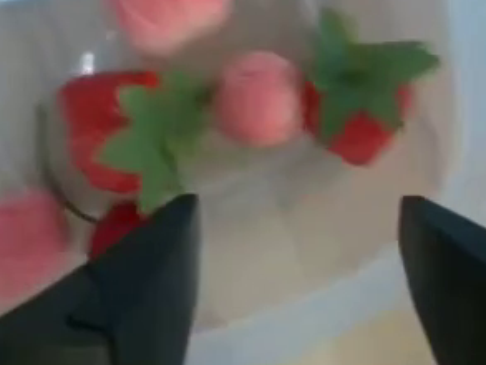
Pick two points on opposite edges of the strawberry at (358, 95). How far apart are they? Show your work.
True size ≈ 3.2 cm
Edge pixels: (337, 155), (378, 43)
Apparent size = √((378 - 337)² + (155 - 43)²) = 119 px
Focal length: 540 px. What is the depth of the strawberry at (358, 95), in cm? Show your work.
Depth = focal length × true size / apparent size = 540 × 3.2 / 119 = 14.5 cm
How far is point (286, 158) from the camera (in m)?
0.17
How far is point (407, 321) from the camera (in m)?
0.19
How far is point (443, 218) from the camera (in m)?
0.09
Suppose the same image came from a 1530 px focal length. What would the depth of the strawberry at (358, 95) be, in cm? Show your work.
Depth = focal length × true size / apparent size = 1530 × 3.2 / 119 = 41.1 cm
